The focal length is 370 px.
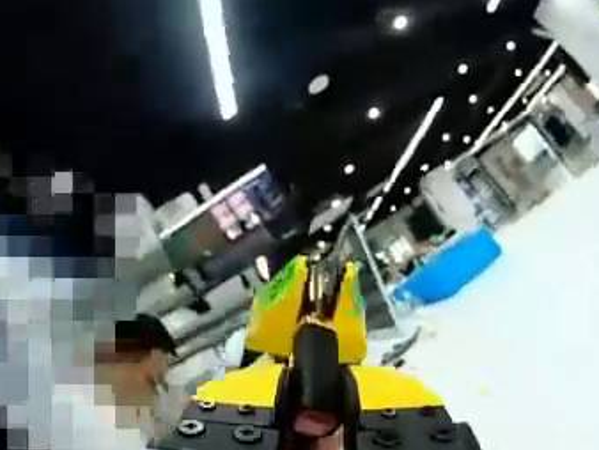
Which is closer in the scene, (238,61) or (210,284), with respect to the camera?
(210,284)

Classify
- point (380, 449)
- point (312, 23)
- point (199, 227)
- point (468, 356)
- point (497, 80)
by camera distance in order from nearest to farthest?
point (380, 449) → point (468, 356) → point (199, 227) → point (312, 23) → point (497, 80)

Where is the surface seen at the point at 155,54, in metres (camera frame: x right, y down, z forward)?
(-1.063, -1.202, 2.348)

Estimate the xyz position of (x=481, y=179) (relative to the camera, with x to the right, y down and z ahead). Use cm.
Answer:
(255.2, -60.2, 479.6)

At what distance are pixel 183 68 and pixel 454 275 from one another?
2.546 meters

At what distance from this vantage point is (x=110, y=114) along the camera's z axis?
260.6cm

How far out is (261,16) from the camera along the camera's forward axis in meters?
2.508

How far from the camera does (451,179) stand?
4.975 m

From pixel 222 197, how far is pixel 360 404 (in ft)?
5.486

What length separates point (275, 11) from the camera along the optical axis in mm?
2530

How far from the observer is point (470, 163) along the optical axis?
4.822m

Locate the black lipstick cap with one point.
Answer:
(311, 367)

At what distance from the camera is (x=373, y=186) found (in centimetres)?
525.4

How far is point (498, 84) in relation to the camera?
4828mm

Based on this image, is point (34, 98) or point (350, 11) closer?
point (34, 98)

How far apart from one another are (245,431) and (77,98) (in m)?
2.931

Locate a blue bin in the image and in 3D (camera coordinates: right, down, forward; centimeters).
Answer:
[454, 264], at (36.3, 10.0, 82.7)

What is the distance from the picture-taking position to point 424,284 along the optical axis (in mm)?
903

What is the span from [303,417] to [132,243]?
246.9 centimetres
